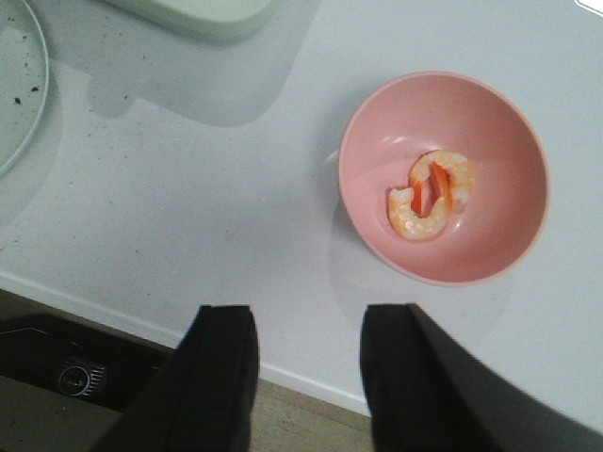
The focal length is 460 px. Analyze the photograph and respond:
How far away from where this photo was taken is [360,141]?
306 millimetres

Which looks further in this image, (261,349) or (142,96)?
(142,96)

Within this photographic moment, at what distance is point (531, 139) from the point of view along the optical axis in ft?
0.979

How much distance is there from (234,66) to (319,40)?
68 millimetres

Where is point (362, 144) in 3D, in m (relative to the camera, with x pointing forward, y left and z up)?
(0.311, -0.043, 0.047)

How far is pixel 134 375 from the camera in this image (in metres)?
0.907

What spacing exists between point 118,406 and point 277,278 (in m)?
0.692

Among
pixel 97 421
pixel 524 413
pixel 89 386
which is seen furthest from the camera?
pixel 89 386

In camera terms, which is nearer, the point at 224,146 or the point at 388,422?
the point at 388,422

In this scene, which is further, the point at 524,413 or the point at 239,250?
the point at 239,250

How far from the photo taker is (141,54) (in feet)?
1.080

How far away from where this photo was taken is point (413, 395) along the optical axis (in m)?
0.081

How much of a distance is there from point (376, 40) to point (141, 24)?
17.3 centimetres

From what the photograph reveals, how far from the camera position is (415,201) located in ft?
1.066

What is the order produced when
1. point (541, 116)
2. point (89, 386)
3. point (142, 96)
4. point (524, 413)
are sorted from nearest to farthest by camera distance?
point (524, 413) → point (142, 96) → point (541, 116) → point (89, 386)

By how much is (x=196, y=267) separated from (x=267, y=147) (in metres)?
0.097

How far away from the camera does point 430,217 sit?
322 mm

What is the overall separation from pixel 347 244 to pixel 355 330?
0.194 ft

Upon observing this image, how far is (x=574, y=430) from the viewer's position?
6.7 centimetres

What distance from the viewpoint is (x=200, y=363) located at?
3.50 inches

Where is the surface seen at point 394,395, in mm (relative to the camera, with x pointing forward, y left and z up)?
(81, -17, -31)

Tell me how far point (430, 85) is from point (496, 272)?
124 mm

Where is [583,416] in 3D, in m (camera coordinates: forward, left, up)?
(0.324, -0.198, -0.140)
